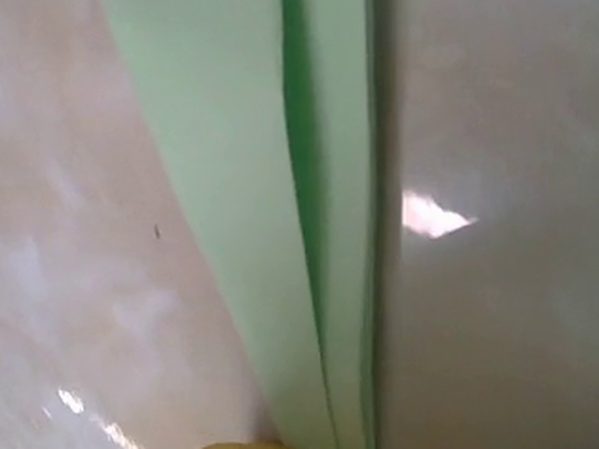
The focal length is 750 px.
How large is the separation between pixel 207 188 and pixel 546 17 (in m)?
0.04

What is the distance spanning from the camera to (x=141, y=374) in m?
0.10

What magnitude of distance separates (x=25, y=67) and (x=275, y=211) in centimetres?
4.6

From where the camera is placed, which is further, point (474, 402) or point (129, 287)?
point (129, 287)

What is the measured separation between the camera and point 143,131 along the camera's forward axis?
0.09 m

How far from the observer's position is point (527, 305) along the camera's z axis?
0.206 ft

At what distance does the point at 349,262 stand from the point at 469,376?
1.5 cm

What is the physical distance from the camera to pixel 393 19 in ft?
0.20

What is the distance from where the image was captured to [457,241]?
6.5 cm

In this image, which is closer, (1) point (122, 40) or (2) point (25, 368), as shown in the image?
(1) point (122, 40)

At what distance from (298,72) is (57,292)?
0.205ft

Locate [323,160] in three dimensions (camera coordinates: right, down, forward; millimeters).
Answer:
(2, -6, 69)

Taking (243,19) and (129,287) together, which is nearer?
(243,19)

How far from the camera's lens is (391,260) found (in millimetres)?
70

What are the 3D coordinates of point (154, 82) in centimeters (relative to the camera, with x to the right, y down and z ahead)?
(-1.6, -1.5, 7.9)

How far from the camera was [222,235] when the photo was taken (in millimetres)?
81

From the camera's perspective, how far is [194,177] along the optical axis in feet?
0.26

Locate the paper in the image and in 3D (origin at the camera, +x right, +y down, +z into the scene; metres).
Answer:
[207,23], at (-0.009, -0.020, 0.071)
